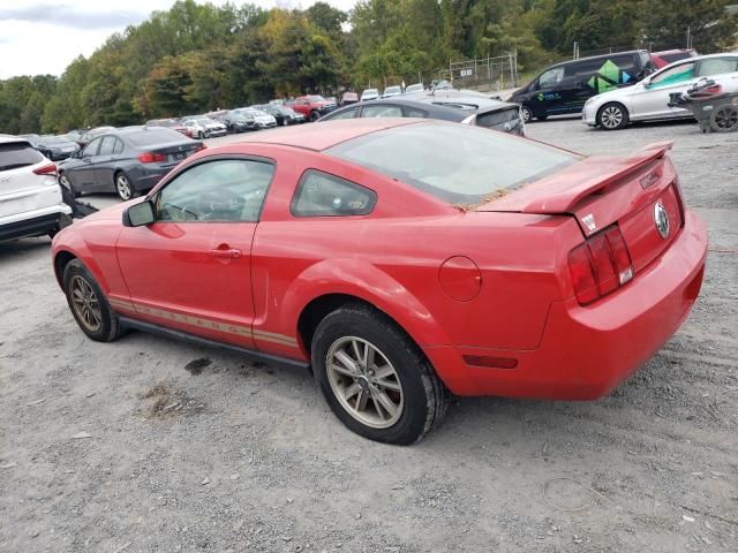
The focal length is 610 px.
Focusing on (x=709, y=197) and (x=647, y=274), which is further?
(x=709, y=197)

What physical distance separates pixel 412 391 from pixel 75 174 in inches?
531

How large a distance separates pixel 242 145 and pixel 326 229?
3.24ft

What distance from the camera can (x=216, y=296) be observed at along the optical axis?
143 inches

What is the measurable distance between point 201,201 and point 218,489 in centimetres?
176

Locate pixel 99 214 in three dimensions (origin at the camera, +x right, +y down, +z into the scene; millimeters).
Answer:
(-2126, -487, 4801)

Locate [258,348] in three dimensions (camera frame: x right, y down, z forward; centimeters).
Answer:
(-64, 42, 354)

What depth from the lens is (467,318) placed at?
2.53 meters

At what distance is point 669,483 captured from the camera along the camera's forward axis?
2.54m

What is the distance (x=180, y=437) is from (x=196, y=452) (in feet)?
0.72

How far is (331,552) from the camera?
2.44 meters

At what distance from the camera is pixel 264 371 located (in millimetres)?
4109

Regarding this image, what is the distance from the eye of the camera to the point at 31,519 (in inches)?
114

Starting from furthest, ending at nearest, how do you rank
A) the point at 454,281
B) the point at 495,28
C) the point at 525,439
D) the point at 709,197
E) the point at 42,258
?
the point at 495,28, the point at 42,258, the point at 709,197, the point at 525,439, the point at 454,281

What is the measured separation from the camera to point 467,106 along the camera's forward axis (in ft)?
33.5

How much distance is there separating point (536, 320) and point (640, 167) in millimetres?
990

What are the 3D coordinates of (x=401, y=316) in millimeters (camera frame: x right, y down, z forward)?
(145, 176, 2691)

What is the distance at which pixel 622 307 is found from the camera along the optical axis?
95.3 inches

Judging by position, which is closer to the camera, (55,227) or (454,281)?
(454,281)

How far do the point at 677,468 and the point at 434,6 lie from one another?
73460mm

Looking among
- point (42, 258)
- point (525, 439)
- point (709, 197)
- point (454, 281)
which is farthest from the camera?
point (42, 258)

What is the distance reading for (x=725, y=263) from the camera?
481 cm

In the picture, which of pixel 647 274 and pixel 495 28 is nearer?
pixel 647 274
